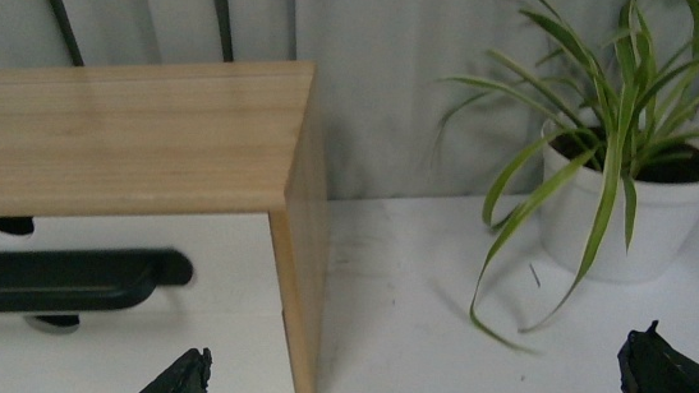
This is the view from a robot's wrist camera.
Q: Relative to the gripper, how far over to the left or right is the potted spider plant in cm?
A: right 21.4 cm
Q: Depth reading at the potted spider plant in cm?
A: 42.7 cm
